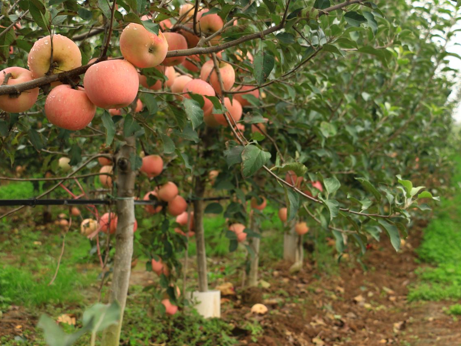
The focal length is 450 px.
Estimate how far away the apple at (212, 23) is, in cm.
158.2
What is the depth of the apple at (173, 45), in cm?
150.4
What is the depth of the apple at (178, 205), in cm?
258.0
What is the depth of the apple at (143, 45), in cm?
118.2
